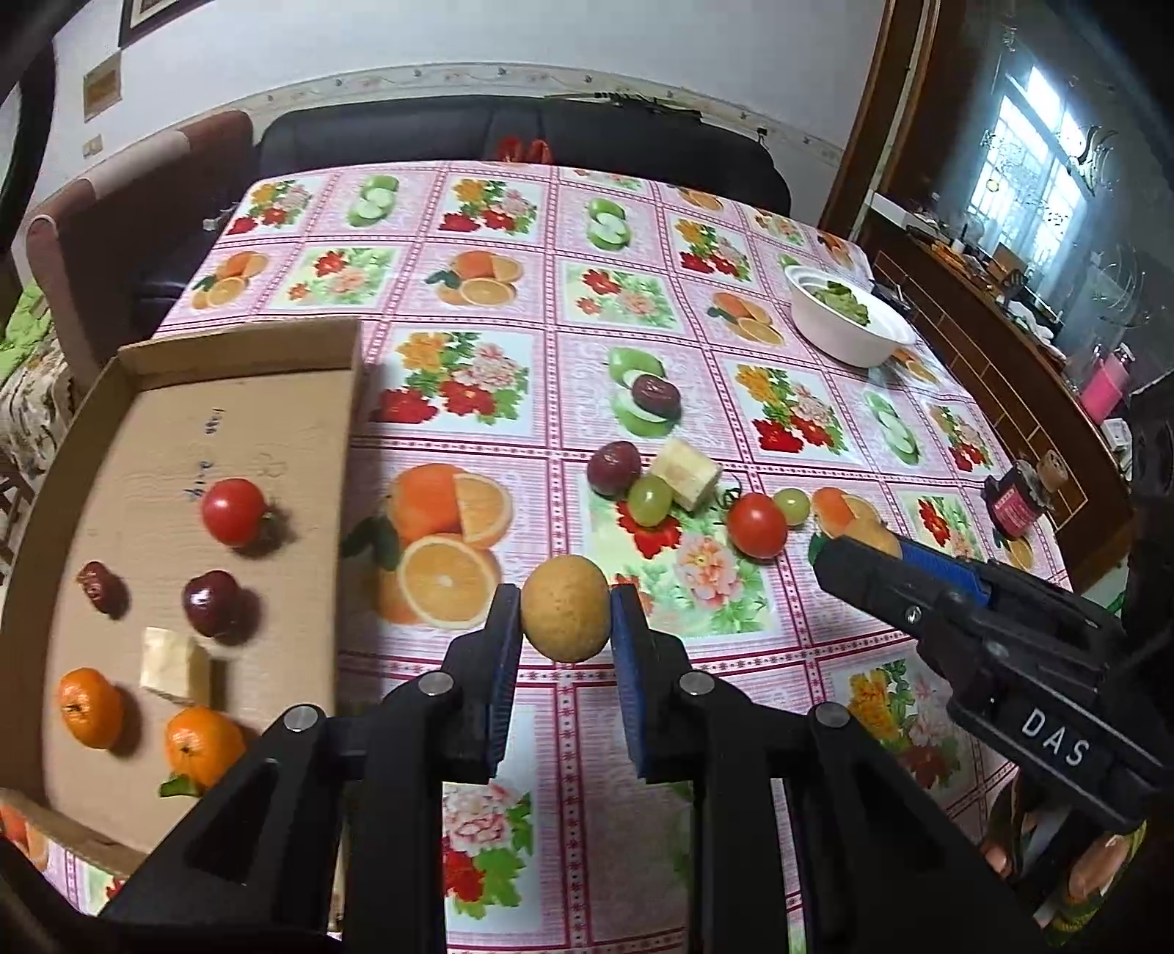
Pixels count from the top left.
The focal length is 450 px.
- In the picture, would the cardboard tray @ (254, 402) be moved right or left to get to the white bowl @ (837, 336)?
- Right.
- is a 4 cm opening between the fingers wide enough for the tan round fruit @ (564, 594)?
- Yes.
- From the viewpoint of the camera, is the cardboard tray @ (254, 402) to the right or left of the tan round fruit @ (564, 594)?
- Left.
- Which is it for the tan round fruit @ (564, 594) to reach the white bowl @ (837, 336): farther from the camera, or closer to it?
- Farther.
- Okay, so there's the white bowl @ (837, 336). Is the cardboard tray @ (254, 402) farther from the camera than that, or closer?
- Closer.
